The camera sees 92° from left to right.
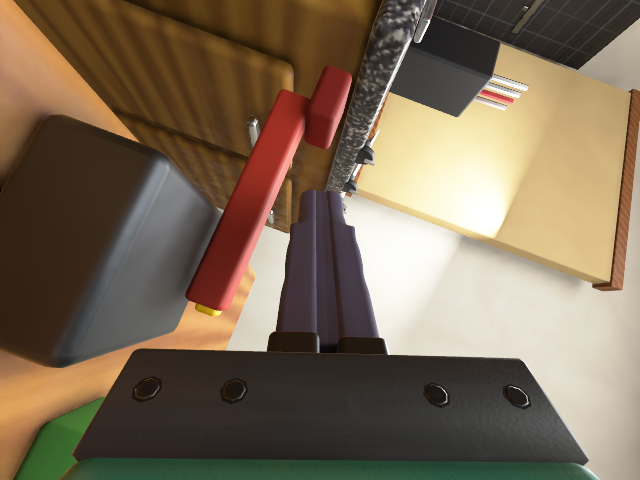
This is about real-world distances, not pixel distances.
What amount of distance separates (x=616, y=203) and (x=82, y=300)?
85.88 inches

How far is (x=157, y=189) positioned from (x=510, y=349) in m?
1.834

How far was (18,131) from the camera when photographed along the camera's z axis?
0.098 m

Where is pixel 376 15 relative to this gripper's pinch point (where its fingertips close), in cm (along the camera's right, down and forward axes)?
(5.8, -21.3, 15.0)

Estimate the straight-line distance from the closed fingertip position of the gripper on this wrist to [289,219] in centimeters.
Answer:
83.0

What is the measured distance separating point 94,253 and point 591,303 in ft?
7.146

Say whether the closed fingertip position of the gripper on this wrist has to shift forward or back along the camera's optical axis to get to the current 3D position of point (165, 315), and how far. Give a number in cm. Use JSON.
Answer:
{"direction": "back", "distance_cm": 1.8}

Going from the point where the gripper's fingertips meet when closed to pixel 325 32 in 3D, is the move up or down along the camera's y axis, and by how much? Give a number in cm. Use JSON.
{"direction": "up", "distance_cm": 20.6}

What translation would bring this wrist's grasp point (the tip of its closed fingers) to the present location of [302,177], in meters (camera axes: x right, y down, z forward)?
(-0.040, -0.124, 0.535)

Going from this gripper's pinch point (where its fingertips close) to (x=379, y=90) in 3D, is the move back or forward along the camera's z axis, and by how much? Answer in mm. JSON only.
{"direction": "forward", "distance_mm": 189}

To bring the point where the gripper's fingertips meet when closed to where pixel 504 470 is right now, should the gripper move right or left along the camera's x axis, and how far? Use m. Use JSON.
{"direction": "right", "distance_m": 0.028}

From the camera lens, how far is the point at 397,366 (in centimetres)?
6.1

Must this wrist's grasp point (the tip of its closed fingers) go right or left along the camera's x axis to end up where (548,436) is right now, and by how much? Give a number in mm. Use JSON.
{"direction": "right", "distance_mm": 38}

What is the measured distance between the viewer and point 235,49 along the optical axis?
0.380 meters

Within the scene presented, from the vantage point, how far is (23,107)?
0.316 ft

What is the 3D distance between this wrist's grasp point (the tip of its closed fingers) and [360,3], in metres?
0.269

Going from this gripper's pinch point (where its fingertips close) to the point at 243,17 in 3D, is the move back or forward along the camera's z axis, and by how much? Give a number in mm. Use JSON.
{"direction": "forward", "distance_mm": 184}

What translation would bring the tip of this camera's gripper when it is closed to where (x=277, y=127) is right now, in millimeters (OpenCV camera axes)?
(-24, -44, 5)

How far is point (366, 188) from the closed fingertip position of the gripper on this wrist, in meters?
1.326

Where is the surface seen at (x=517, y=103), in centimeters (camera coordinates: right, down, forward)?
(106.5, -73.6, 165.2)
